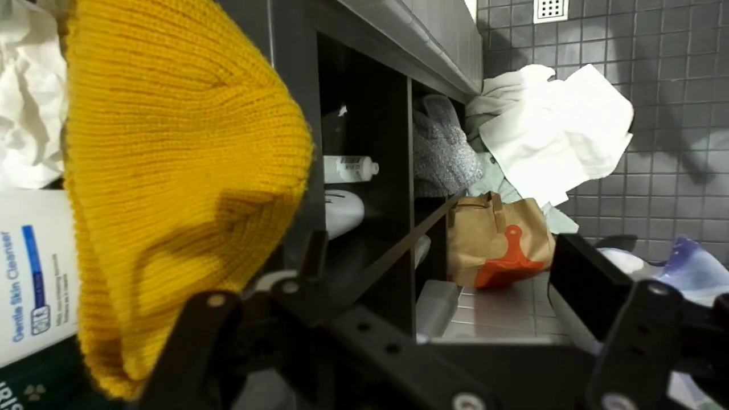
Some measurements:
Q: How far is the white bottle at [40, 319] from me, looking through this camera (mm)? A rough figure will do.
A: ~255 millimeters
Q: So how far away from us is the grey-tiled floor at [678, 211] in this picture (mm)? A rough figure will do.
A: ~987 millimeters
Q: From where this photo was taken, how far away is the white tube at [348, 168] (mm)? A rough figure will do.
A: ~519 millimeters
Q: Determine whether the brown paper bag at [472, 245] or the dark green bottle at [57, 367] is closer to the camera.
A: The dark green bottle
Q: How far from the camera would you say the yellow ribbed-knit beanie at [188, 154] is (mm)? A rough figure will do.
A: ~210 millimeters
